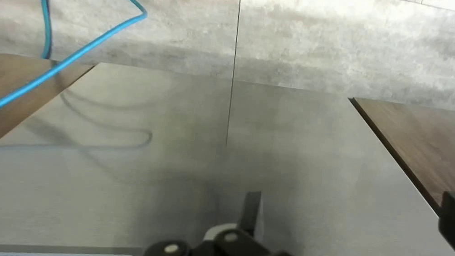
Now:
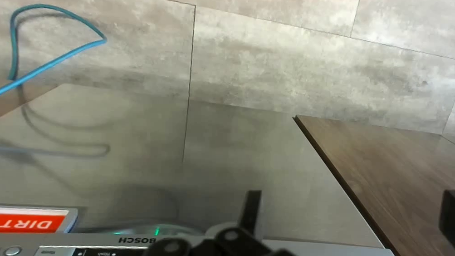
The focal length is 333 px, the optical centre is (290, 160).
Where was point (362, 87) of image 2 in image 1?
[429, 63]
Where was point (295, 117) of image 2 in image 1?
[351, 99]
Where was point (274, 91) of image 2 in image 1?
[328, 69]
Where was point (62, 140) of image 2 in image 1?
[105, 143]
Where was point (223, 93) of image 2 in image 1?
[271, 70]
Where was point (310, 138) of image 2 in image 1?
[375, 130]
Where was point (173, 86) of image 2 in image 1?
[217, 62]
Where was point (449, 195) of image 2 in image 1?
on the gripper
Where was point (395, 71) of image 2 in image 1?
out of view
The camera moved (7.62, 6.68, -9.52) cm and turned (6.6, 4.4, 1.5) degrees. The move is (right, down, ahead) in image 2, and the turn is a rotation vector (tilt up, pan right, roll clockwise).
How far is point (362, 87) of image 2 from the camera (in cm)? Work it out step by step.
Match in image 1: (429, 63)
Lens distortion: small
Without the rotation = (429, 63) rotated by (-6.6, -4.4, -1.5) degrees = (395, 102)
Shift in x = 395 - 362 = 33 px
Pixels from centre = 395 - 290 = 105 px
Depth = (focal length * move right - pixels from centre * move ahead) / shift = (333 * 7.62 - 105 * (-9.52)) / 33 = (2537.46 - (-999.6)) / 33 = 3537.06 / 33 = 107.2 cm
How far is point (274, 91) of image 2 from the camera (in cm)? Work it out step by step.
Match in image 1: (328, 69)
Lens distortion: small
Without the rotation = (328, 69) rotated by (-6.6, -4.4, -1.5) degrees = (300, 109)
Shift in x = 300 - 274 = 26 px
Pixels from centre = 300 - 290 = 10 px
Depth = (focal length * move right - pixels from centre * move ahead) / shift = (333 * 7.62 - 10 * (-9.52)) / 26 = (2537.46 - (-95.2)) / 26 = 2632.66 / 26 = 101.3 cm
